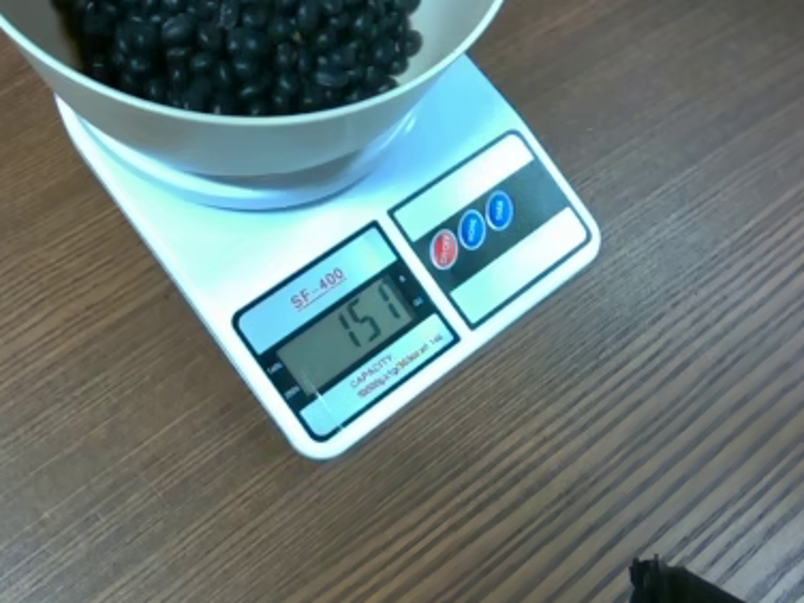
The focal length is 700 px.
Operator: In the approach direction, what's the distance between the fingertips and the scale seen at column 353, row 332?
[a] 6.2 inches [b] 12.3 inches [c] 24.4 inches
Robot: a
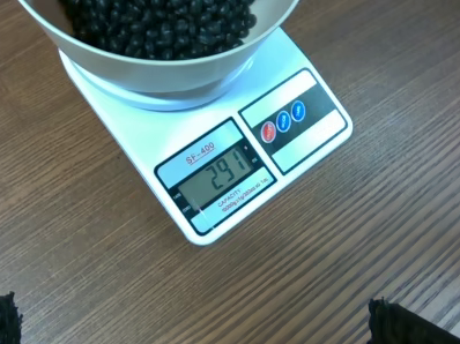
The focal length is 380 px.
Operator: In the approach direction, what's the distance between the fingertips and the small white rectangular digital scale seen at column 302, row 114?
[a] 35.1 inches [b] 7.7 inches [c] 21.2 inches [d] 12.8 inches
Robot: b
